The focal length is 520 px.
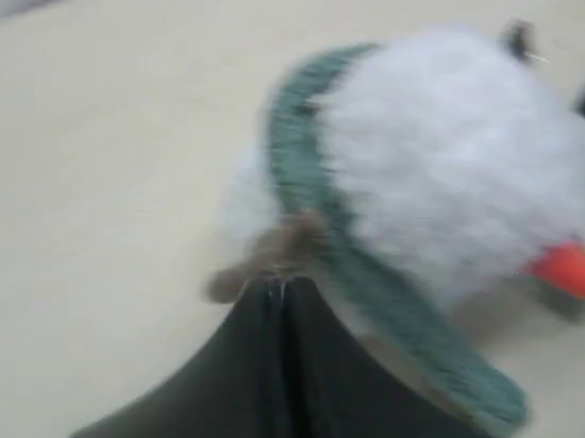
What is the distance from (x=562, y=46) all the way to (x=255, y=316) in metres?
0.481

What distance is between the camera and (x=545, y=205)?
0.203 metres

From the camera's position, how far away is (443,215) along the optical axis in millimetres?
203

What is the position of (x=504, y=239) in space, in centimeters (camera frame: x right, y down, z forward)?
(8.2, 0.8, 20.5)

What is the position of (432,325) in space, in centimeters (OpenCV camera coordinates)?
(6.1, 4.6, 23.0)

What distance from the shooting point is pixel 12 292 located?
0.350 m

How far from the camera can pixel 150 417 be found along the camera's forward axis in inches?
2.42

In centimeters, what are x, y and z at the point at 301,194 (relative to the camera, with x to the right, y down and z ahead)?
(0.4, -1.1, 22.7)

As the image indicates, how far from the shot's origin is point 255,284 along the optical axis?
10.9cm

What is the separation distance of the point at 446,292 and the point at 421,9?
373 mm

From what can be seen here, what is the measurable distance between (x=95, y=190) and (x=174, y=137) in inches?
2.97

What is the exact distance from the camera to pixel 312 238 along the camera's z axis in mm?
221

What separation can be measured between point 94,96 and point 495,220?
368 mm

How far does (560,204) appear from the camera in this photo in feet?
0.673

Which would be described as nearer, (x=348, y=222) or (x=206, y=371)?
(x=206, y=371)

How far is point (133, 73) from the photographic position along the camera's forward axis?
0.467 m

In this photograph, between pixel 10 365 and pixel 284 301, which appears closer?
pixel 284 301

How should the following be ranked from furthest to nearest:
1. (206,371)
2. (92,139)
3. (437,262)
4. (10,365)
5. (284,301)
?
1. (92,139)
2. (10,365)
3. (437,262)
4. (284,301)
5. (206,371)

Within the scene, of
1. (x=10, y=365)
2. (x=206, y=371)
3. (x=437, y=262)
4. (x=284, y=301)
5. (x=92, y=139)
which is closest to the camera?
(x=206, y=371)

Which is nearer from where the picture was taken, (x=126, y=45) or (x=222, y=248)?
(x=222, y=248)

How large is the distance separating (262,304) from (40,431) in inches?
10.45

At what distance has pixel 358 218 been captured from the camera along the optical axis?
220 millimetres

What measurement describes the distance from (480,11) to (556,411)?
0.369 metres
